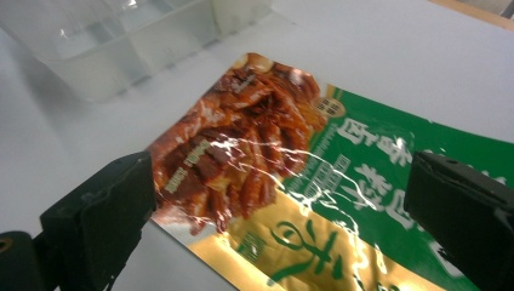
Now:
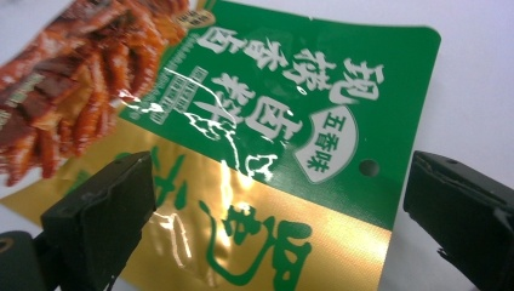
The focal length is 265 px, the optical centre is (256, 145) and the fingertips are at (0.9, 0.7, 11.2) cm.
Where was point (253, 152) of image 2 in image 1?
[394, 239]
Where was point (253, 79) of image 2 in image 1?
[389, 172]
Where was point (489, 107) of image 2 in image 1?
out of view
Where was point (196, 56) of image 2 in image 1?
[339, 144]
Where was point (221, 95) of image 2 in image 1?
[363, 183]
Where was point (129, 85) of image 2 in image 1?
[284, 162]
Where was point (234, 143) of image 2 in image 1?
[377, 228]
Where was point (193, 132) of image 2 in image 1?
[342, 213]
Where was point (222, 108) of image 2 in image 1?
[365, 195]
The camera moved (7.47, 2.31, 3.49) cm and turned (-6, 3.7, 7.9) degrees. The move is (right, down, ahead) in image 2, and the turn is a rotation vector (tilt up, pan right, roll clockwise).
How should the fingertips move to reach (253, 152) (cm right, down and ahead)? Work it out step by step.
Same point in image 1: (394, 239)
Lens distortion: small
Corrected for the turn = (394, 239) rotated by (6, -3.7, -7.9) degrees = (379, 189)
Parallax in x = 379 - 253 = 126 px
Pixels from centre = 379 - 256 = 123 px
Depth = (focal length * move right - pixels from centre * move ahead) / parallax = (265 * 7.47 - 123 * 3.49) / 126 = (1979.55 - 429.27) / 126 = 1550.28 / 126 = 12.3 cm
Right of the camera = (x - centre x) * depth / focal length = (253 - 256) * 12.3 / 265 = -0.1 cm
Down from the camera = (y - centre y) * depth / focal length = (152 - 145) * 12.3 / 265 = 0.3 cm
Offset = (right, down, depth) - fingertips = (-0.1, 0.3, 12.3) - (0.9, 0.7, 11.2) = (-1.0, -0.4, 1.1) cm
Between the fingers? maybe
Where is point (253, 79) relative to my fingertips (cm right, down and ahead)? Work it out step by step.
Same point in image 1: (389, 172)
Lens distortion: small
Corrected for the turn = (389, 172) rotated by (6, -3.7, -7.9) degrees = (369, 127)
Parallax in x = 369 - 253 = 116 px
Pixels from centre = 369 - 256 = 113 px
Depth = (focal length * move right - pixels from centre * move ahead) / parallax = (265 * 7.47 - 113 * 3.49) / 116 = (1979.55 - 394.37) / 116 = 1585.18 / 116 = 13.7 cm
Right of the camera = (x - centre x) * depth / focal length = (253 - 256) * 13.7 / 265 = -0.2 cm
Down from the camera = (y - centre y) * depth / focal length = (79 - 145) * 13.7 / 265 = -3.4 cm
Offset = (right, down, depth) - fingertips = (-0.2, -3.4, 13.7) - (0.9, 0.7, 11.2) = (-1.1, -4.1, 2.5) cm
Between the fingers? no
